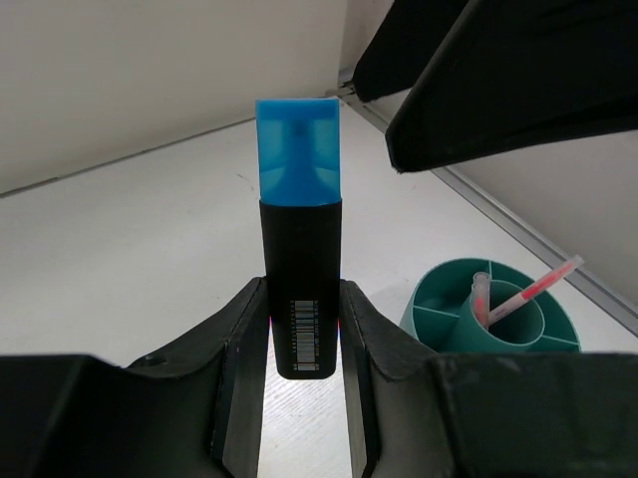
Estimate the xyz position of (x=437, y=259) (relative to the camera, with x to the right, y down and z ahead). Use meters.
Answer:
(0.149, 0.019, 0.504)

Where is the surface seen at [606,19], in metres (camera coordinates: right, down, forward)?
(0.052, -0.041, 0.070)

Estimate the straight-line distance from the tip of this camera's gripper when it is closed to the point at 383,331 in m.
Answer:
0.060

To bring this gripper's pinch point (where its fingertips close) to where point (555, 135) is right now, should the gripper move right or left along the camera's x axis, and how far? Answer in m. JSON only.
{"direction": "right", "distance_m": 0.055}

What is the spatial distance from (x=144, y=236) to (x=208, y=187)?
0.115 meters

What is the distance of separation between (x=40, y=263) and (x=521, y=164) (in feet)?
2.151

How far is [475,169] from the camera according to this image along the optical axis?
63.9 centimetres

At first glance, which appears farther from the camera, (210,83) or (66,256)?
(210,83)

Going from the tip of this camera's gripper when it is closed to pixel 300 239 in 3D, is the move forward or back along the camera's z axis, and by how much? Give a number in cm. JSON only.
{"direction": "back", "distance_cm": 2.2}

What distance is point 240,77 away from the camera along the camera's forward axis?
62.4 centimetres

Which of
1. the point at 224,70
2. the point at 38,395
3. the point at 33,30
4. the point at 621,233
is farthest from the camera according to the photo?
the point at 224,70

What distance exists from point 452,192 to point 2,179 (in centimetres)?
63.0

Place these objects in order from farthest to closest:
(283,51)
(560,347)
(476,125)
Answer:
(283,51) → (560,347) → (476,125)

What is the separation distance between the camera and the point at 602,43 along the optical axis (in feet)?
0.237

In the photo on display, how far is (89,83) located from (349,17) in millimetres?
437

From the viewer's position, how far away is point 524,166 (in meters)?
0.576

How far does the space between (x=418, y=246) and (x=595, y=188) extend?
250mm

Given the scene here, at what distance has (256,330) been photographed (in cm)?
9.8

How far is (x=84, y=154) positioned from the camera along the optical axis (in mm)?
559

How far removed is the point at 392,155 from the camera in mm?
90

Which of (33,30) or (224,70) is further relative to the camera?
(224,70)

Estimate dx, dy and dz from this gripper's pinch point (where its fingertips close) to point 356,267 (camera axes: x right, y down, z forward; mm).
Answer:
(49, 12, 335)

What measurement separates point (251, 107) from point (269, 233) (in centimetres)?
60.5

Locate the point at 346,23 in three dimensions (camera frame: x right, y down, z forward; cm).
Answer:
(4.3, -39.2, 68.6)

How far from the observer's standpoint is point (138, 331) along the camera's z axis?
1.340 feet

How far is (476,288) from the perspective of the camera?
318mm

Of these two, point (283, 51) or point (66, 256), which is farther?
point (283, 51)
